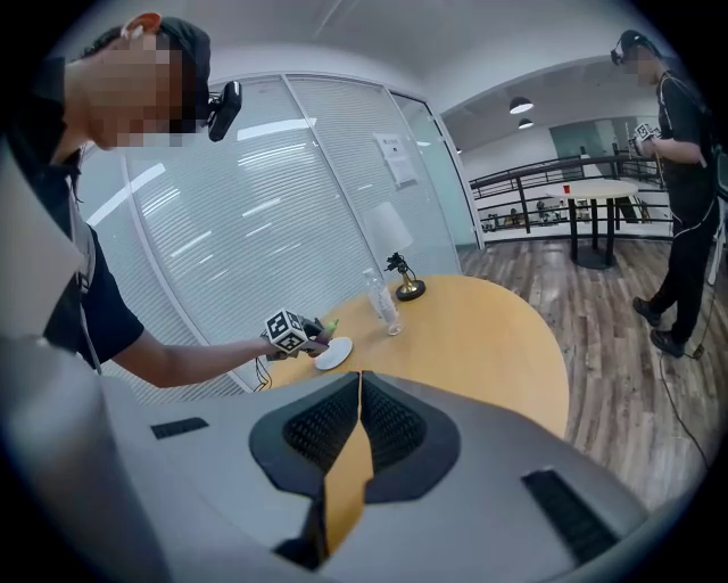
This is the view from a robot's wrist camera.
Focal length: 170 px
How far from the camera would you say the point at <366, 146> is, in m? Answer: 1.12 meters
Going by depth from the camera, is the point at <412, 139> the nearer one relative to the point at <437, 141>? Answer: yep
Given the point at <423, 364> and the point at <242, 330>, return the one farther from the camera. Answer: the point at <242, 330>
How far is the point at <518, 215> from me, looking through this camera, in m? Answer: 2.24 meters
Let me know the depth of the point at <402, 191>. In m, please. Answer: 1.33 meters
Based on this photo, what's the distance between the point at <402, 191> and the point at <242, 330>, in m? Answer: 1.52 meters
